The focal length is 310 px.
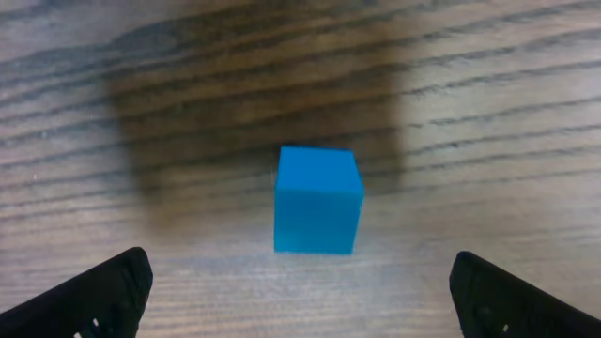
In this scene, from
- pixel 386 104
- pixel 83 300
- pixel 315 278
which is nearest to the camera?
pixel 83 300

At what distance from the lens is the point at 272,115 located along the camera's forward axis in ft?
0.340

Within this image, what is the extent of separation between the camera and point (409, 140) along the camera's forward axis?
0.355 ft

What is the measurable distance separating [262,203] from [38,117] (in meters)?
0.082

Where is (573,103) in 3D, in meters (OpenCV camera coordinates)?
(0.091, -0.023, 0.102)

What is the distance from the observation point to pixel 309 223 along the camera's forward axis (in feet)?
0.306

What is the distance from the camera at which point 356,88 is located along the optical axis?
9.9 centimetres

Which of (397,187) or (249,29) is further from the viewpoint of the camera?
(397,187)

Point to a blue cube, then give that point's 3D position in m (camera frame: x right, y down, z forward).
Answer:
(317, 211), at (0.006, 0.012, 0.091)

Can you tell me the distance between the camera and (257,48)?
93mm

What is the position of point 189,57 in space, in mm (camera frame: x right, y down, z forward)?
(-34, -35, 94)

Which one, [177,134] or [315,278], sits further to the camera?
[315,278]

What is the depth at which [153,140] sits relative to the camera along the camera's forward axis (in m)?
0.108

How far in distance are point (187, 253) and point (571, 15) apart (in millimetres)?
159

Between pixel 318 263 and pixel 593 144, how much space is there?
114 mm

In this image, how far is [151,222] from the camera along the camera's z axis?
5.02 inches

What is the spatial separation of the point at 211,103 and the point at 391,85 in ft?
0.192

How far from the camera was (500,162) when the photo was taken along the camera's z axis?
0.371ft
